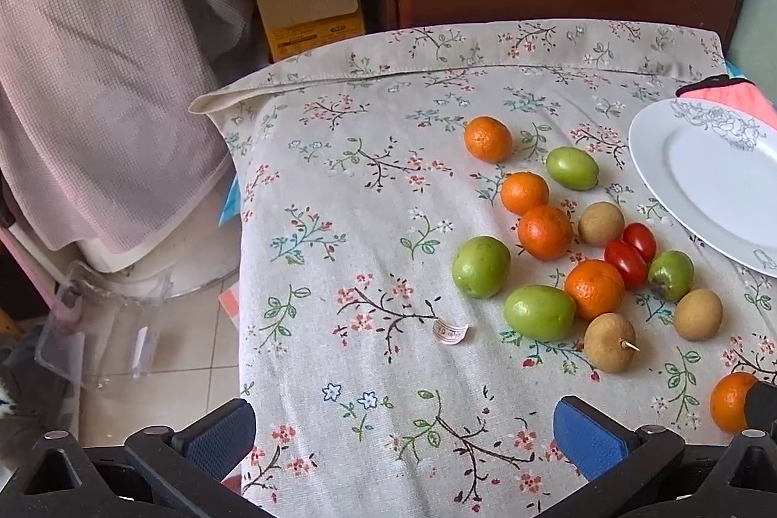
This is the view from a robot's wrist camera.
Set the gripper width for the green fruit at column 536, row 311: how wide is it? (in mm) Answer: 35
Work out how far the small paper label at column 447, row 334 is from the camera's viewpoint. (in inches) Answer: 9.2
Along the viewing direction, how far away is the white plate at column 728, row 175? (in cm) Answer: 29.1
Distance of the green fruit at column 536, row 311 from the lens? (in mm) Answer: 214
